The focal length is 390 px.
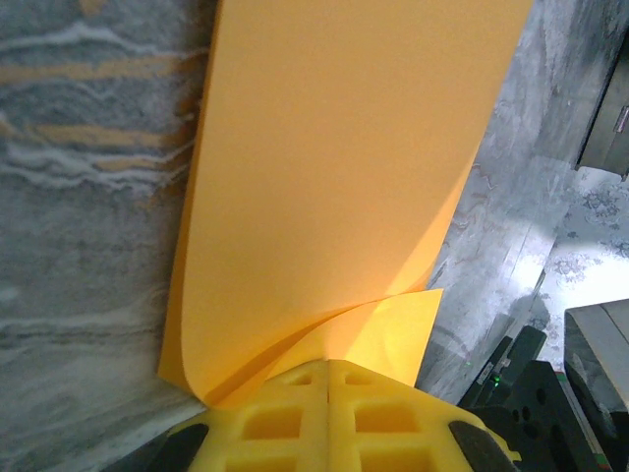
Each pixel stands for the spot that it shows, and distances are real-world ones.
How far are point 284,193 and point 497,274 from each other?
0.778 ft

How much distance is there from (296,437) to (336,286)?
32 millimetres

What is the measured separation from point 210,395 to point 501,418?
0.142m

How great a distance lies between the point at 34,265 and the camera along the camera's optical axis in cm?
3.8

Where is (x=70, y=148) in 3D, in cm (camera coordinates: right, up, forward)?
(-2.4, 0.8, 3.6)

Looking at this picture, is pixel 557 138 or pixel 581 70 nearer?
pixel 581 70

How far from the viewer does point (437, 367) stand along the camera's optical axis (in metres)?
0.218

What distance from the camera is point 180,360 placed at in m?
0.057

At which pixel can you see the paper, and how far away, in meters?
(334,187), 0.073 meters

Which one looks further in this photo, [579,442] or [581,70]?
[581,70]

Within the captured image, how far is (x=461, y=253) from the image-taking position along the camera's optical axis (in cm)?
16.4

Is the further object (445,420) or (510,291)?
(510,291)

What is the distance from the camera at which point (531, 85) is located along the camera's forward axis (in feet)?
0.501

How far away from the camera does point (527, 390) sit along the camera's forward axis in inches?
6.87

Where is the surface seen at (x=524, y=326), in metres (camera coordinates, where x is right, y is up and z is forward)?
(0.341, -0.150, 0.637)

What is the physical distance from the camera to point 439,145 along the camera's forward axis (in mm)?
103

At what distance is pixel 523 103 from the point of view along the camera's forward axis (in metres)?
0.154
